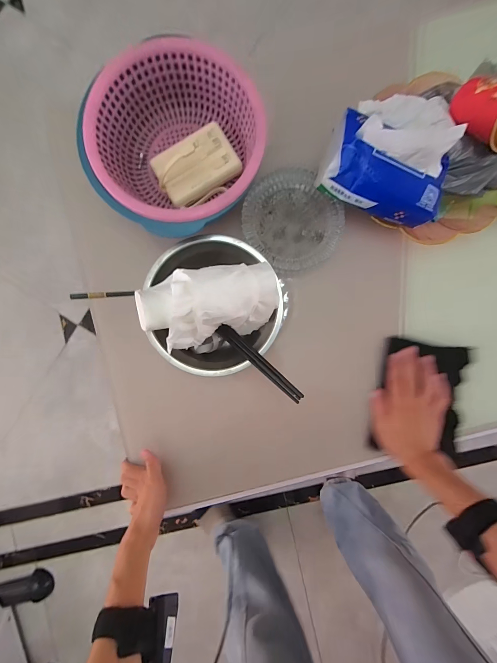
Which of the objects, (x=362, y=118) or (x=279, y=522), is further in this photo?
(x=279, y=522)

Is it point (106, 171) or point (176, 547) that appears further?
point (176, 547)

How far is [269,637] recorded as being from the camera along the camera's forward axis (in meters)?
0.49

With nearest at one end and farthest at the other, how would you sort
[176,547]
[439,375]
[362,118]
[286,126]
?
[362,118] < [439,375] < [176,547] < [286,126]

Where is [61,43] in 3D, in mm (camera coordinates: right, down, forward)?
(-605, -934, 958)

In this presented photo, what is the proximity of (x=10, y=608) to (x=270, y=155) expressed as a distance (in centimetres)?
222.0

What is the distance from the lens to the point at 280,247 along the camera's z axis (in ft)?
1.51

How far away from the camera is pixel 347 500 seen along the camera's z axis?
0.76 metres

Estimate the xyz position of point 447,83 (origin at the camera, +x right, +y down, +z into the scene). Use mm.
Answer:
(283, -353, 420)

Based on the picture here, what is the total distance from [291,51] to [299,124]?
0.29 metres

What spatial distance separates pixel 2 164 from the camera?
2.923 ft

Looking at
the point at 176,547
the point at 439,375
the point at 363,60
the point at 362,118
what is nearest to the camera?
the point at 362,118

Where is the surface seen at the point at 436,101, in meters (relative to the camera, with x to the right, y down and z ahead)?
(0.257, -0.313, 0.402)

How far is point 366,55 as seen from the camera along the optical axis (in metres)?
1.30

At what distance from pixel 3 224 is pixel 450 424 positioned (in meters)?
1.19

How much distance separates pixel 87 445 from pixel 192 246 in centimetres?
89.3

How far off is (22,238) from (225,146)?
0.85 metres

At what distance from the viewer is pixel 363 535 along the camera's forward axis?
644 millimetres

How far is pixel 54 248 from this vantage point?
102.6 centimetres

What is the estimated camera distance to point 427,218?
1.279ft

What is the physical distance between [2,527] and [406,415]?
1260 mm

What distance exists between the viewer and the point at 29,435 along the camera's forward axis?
3.056ft

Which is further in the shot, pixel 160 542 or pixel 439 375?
pixel 160 542
